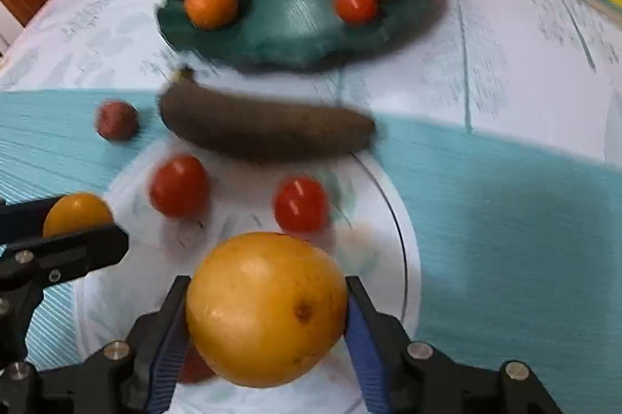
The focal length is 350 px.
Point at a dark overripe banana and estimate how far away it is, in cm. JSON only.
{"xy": [266, 133], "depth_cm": 17.1}
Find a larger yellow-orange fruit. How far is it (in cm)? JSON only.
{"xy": [266, 308], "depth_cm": 8.5}
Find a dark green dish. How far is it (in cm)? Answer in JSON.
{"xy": [300, 31], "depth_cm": 23.0}
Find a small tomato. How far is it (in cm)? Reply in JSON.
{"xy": [355, 4], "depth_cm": 20.2}
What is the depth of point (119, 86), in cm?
27.0
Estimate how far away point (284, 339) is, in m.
0.09
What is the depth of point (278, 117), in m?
0.17
